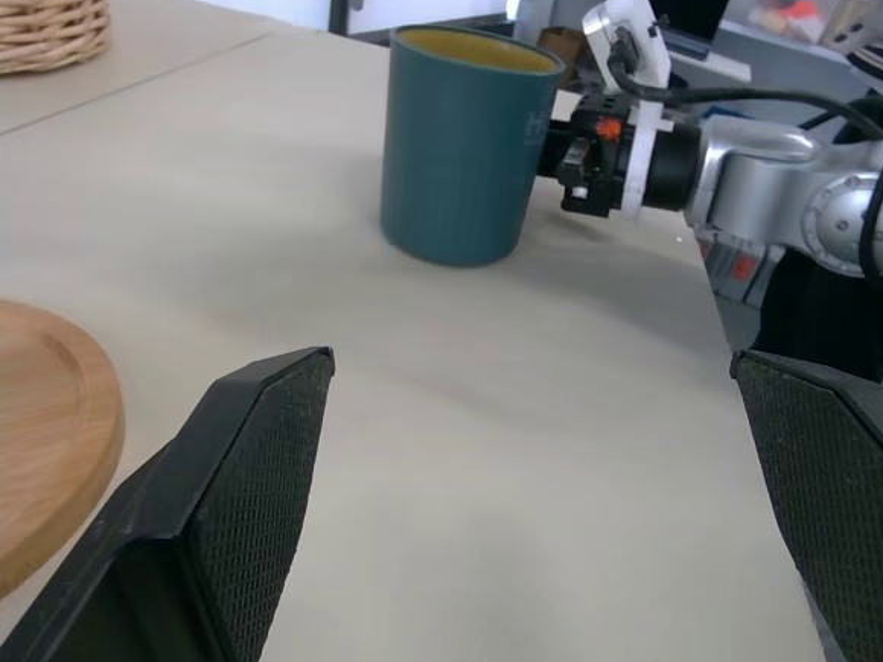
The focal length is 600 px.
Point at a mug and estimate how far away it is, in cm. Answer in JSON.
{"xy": [455, 143], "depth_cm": 27.7}
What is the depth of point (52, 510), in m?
0.155
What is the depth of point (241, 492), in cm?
6.7
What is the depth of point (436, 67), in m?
0.262
